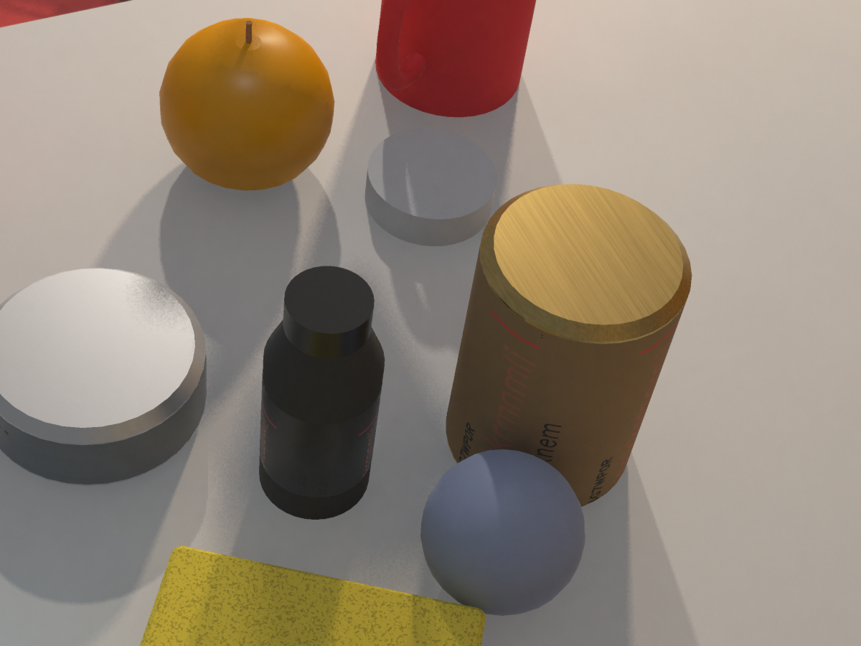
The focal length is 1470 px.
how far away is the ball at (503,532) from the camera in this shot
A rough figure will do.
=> 496 millimeters
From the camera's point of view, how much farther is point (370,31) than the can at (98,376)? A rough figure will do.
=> 202 millimeters
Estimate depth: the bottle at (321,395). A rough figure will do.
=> 499 millimeters
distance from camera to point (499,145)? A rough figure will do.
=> 700 millimeters
